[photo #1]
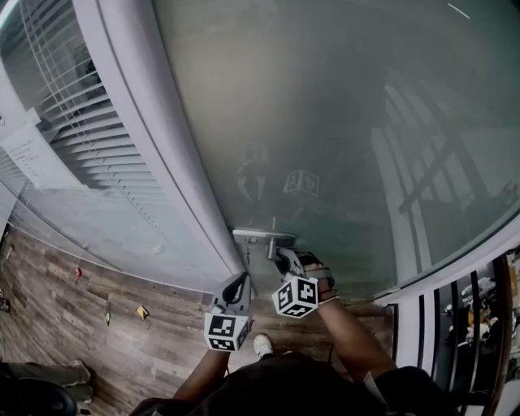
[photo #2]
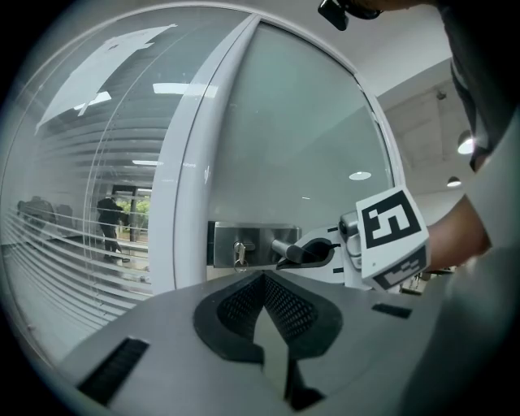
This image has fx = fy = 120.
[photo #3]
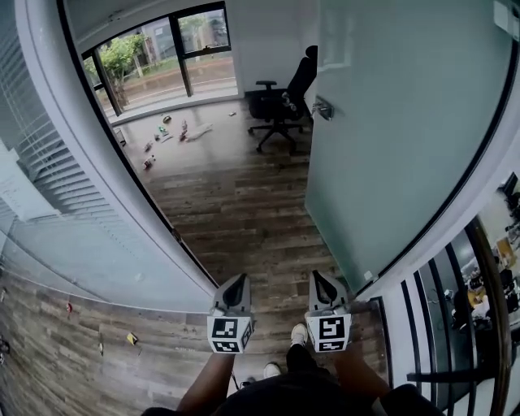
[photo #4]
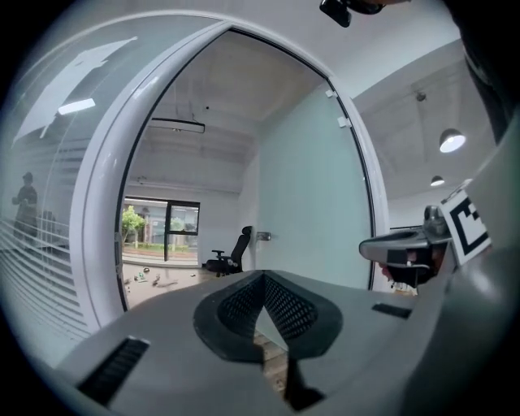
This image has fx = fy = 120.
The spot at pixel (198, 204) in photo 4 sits 330.1 cm from the camera.
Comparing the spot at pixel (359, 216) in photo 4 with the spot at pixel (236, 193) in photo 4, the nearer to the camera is the spot at pixel (359, 216) in photo 4.
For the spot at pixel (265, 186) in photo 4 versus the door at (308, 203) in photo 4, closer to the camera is the door at (308, 203) in photo 4.
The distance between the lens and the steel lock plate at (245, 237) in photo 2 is 19.1 cm.
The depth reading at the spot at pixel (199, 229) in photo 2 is 14.8 cm.
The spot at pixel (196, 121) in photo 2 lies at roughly 14.3 cm from the camera.
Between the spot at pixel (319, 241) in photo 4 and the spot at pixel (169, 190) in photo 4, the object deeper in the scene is the spot at pixel (169, 190) in photo 4.
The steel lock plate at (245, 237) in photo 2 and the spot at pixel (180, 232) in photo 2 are 9.5 cm apart.
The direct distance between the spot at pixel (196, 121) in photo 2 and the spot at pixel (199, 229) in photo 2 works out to 15.3 cm.
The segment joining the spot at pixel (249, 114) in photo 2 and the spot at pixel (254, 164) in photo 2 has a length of 12.1 cm.
